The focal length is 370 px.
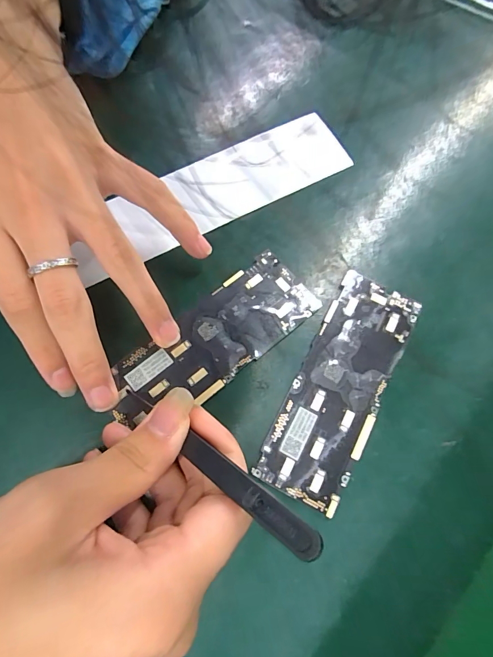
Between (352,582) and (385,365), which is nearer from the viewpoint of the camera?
(352,582)

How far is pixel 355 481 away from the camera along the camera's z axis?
0.187m

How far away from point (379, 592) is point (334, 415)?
0.268ft

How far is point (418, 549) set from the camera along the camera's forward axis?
0.181m

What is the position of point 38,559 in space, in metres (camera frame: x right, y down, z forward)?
(-0.062, 0.068, 0.101)

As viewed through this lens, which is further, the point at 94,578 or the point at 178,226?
the point at 178,226

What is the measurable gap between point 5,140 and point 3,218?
3.1cm

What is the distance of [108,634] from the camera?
9.6 centimetres

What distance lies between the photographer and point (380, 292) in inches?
8.69

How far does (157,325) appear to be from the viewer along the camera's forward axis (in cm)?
18.5

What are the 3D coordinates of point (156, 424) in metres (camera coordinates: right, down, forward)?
(-0.037, 0.039, 0.146)

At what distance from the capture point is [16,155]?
0.149 m

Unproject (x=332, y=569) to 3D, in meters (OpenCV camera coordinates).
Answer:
(0.039, 0.113, 0.174)

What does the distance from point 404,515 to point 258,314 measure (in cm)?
12.4

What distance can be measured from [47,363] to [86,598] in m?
0.109

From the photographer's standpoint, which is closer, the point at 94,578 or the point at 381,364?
the point at 94,578

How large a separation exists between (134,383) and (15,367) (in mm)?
66

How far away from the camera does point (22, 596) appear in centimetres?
9.5

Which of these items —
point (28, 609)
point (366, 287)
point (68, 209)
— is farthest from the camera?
point (366, 287)

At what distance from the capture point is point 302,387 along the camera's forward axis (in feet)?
0.654

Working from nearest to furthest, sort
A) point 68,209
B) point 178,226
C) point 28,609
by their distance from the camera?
point 28,609, point 68,209, point 178,226

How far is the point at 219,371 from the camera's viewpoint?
19.5 cm

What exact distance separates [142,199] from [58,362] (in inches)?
3.63
